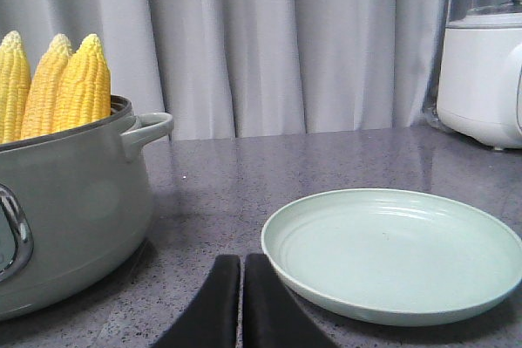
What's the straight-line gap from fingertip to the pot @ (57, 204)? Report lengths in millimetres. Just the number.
220
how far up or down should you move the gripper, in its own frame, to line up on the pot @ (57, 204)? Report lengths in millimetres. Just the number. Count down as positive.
53
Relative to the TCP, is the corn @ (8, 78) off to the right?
nope
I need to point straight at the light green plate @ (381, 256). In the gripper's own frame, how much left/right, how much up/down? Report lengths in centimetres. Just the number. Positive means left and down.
-11.7, 12.0
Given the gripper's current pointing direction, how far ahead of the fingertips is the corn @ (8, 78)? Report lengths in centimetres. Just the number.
33.9
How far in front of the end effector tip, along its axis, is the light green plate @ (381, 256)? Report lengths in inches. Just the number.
8.4
